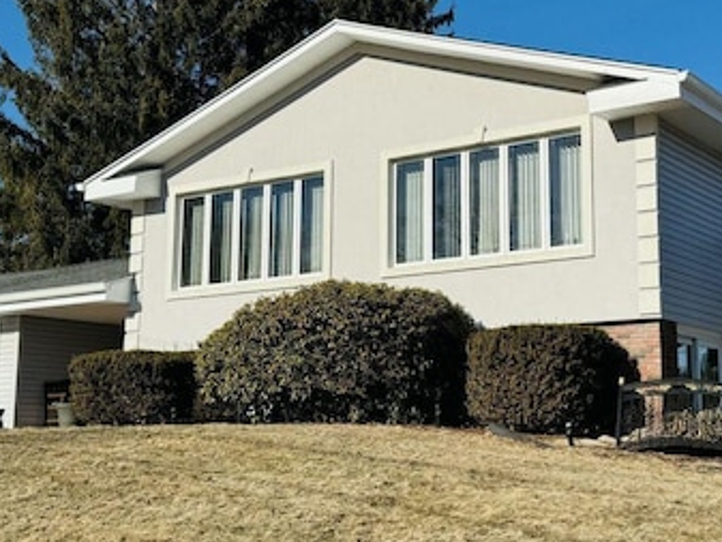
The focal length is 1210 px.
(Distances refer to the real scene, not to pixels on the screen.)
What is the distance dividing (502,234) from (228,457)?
21.6 feet

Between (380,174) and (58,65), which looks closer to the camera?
(380,174)

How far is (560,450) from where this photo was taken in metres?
13.0

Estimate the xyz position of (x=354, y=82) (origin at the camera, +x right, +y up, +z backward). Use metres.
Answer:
(-0.10, 2.98, -19.17)

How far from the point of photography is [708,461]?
41.0 ft

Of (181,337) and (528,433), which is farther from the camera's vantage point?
(181,337)

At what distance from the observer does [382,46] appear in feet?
61.5

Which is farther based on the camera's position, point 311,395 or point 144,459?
point 311,395

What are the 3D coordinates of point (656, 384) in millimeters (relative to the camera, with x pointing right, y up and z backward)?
(3343, -1288, -13473)

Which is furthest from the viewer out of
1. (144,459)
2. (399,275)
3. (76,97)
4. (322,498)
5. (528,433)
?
(76,97)

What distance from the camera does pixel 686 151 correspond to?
16.9 metres

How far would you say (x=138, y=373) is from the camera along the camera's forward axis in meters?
18.7

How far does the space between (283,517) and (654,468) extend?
4232 mm

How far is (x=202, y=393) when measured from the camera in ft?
57.1

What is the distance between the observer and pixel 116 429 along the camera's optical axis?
14688 mm

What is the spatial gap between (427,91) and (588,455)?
288 inches

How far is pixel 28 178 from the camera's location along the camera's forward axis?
128 ft

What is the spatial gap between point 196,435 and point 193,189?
839cm

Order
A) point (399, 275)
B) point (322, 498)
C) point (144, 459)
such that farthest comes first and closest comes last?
point (399, 275), point (144, 459), point (322, 498)

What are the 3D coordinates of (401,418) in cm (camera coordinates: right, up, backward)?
(54, -192, -1579)

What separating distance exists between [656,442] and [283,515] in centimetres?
538

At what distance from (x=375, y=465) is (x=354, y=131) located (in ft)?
28.9

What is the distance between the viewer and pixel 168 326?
20.9m
